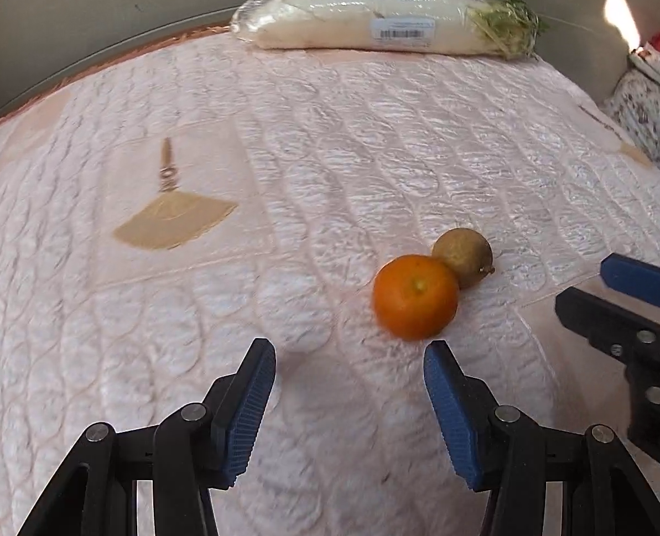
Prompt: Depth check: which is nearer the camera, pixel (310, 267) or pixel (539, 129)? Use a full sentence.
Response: Looking at pixel (310, 267) and pixel (539, 129), what sits nearer the lens is pixel (310, 267).

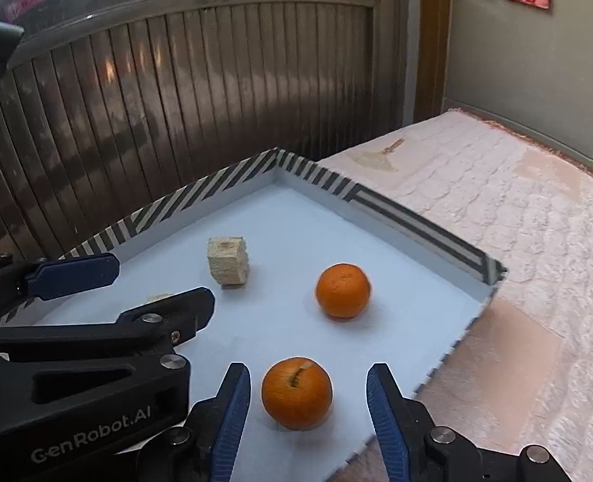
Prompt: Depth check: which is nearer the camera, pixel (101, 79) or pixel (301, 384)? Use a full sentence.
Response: Looking at pixel (101, 79) and pixel (301, 384), what sits nearer the lens is pixel (301, 384).

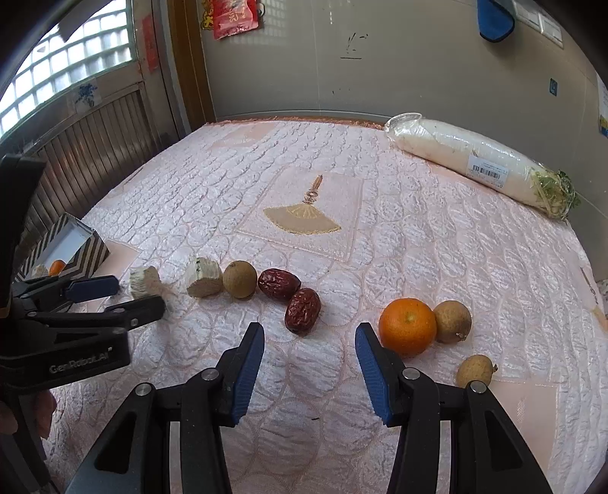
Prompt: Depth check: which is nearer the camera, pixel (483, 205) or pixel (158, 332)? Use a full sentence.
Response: Looking at pixel (483, 205) and pixel (158, 332), what sits nearer the lens is pixel (158, 332).

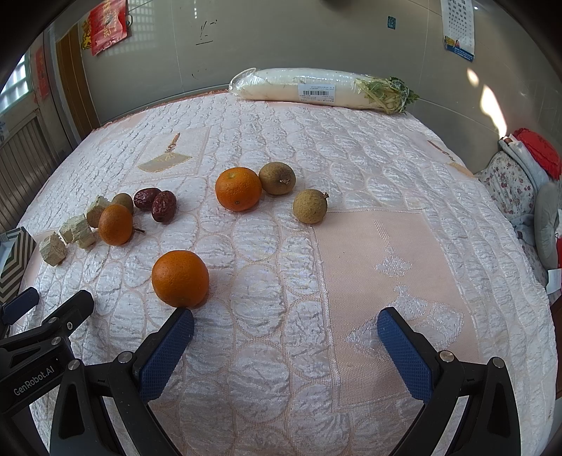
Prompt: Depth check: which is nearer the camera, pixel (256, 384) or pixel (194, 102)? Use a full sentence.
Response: Looking at pixel (256, 384) and pixel (194, 102), what sits nearer the lens is pixel (256, 384).

